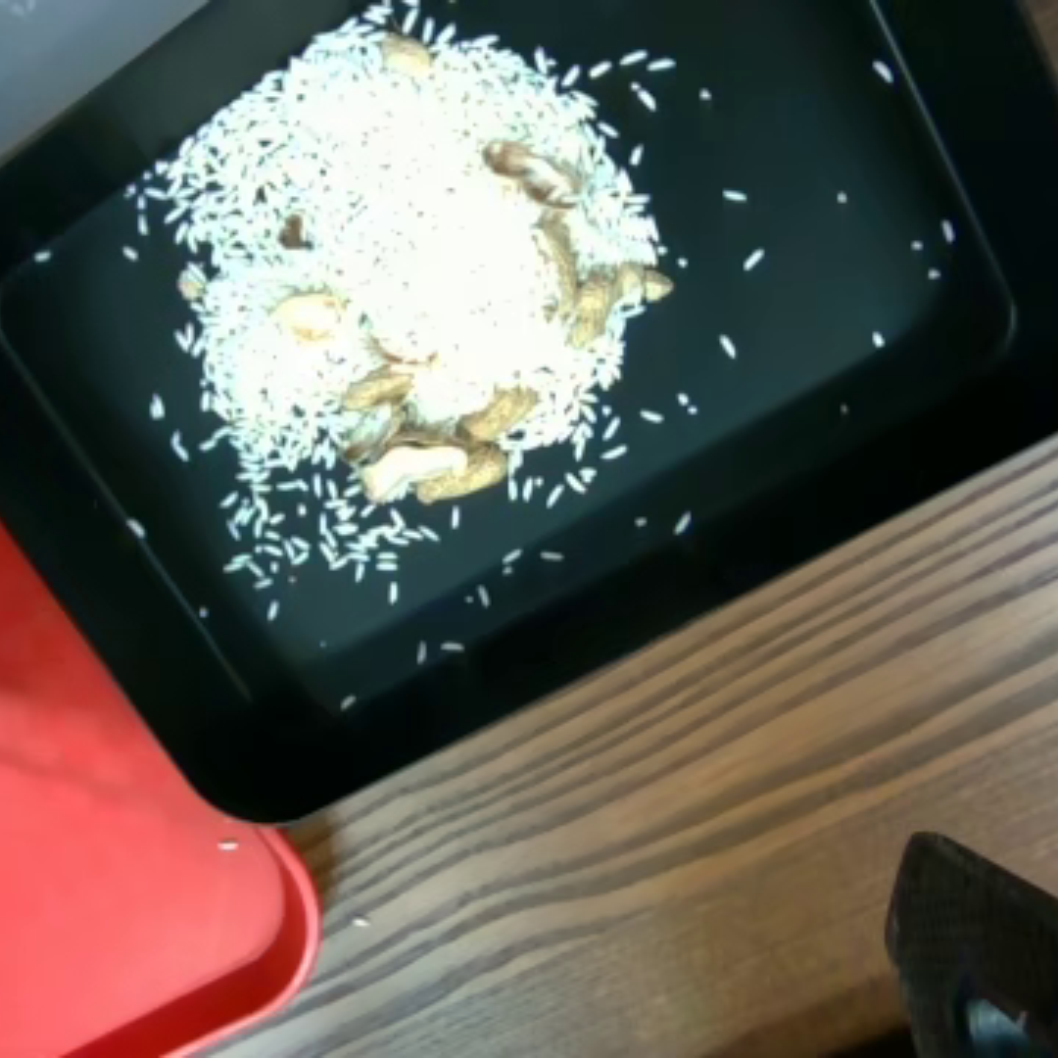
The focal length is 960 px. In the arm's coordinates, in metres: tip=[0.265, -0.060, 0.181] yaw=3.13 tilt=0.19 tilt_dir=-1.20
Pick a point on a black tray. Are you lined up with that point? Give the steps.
Black tray: at (841, 427)
Going straight down, the gripper lands at: (482, 488)
Error right in the picture ≈ 0.100 m
Error up in the picture ≈ 0.018 m
Picture right, in the arm's axes = (cos(yaw), sin(yaw)) = (cos(3.13), sin(3.13)) = (-1.000, 0.012)
Picture up, in the arm's axes = (-sin(yaw), cos(yaw)) = (-0.012, -1.000)
Move = error right × picture right + error up × picture up = 0.100 × (-1.000, 0.012) + 0.018 × (-0.012, -1.000) = (-0.100, -0.017) m
Goal = tip + move = (0.265, -0.060) + (-0.100, -0.017) = (0.165, -0.077) m
Length of the move = √((-0.100)² + (-0.017)²) = 0.101 m
Lined up (within 0.02 m)? 0.101 ≥ 0.02, so no
